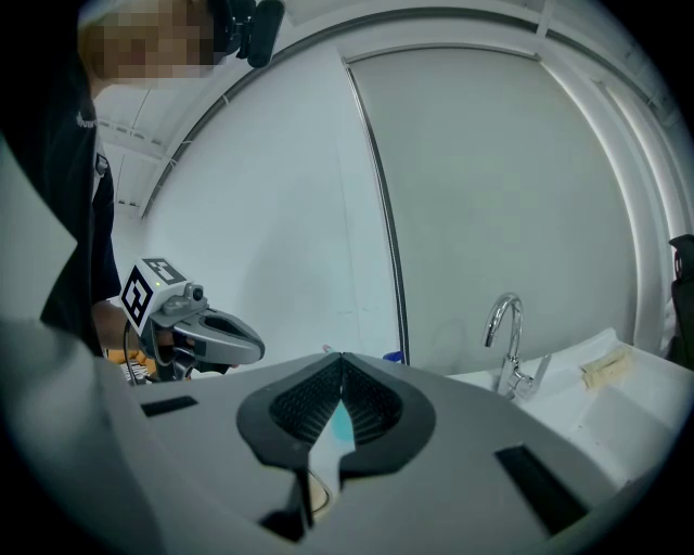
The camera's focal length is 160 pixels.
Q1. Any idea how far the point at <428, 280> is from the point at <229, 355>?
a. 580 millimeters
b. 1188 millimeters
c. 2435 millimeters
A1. a.

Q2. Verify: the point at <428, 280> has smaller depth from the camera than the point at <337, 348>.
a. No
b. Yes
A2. a.

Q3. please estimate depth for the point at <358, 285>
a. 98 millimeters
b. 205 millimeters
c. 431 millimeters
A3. c.

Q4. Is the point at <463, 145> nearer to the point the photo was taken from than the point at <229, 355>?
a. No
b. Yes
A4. a.

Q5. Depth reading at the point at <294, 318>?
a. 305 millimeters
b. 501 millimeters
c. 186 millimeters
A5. b.

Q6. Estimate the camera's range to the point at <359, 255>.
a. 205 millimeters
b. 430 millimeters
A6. b.

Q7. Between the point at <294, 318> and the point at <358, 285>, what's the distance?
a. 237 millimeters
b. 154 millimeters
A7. a.

